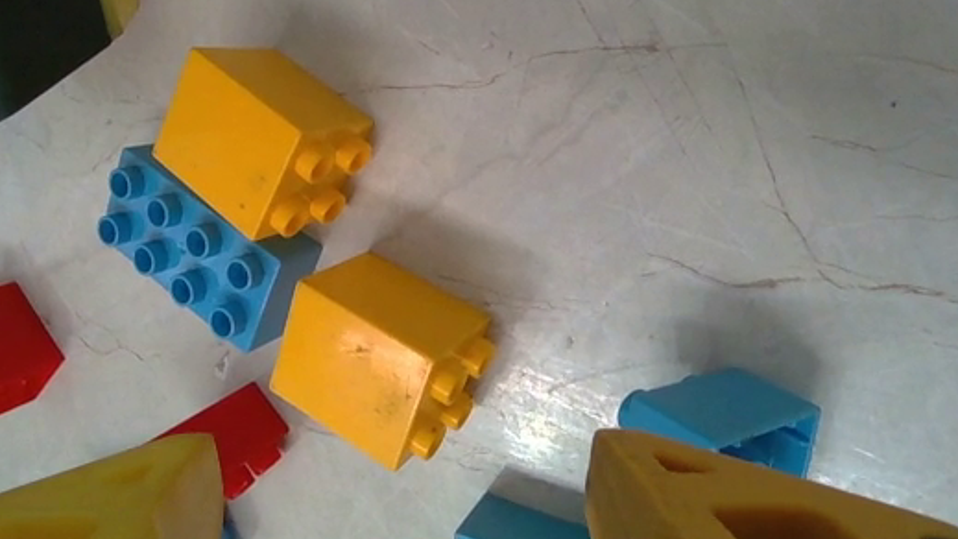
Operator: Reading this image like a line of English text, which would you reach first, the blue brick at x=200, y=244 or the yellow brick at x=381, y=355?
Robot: the blue brick
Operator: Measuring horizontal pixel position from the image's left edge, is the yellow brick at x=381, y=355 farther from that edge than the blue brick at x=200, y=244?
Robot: yes
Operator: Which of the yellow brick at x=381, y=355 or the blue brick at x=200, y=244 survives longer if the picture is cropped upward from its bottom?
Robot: the blue brick
